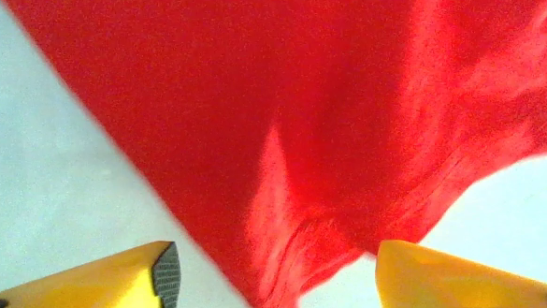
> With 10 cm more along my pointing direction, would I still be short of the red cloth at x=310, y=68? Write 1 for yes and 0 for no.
0
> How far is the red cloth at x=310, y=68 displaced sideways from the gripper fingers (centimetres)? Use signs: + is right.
+1.2
